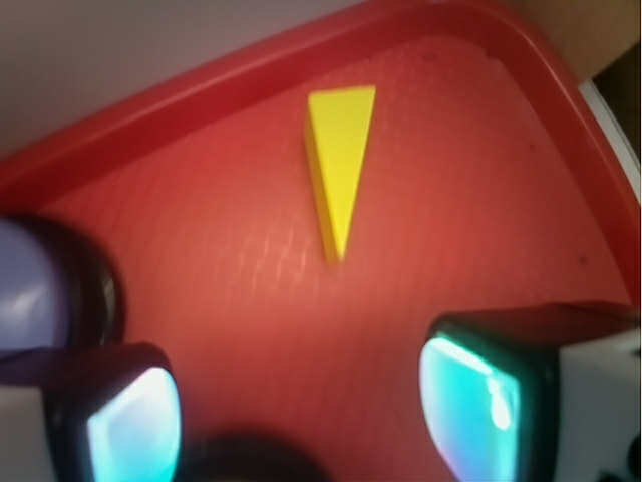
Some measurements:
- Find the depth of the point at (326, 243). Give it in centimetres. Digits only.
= 14.1
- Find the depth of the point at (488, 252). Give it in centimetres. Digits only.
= 15.0
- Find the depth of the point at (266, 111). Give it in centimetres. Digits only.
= 15.4
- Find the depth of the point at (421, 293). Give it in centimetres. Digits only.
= 14.6
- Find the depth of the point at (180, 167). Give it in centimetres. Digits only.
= 14.9
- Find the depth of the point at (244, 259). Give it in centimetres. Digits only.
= 14.3
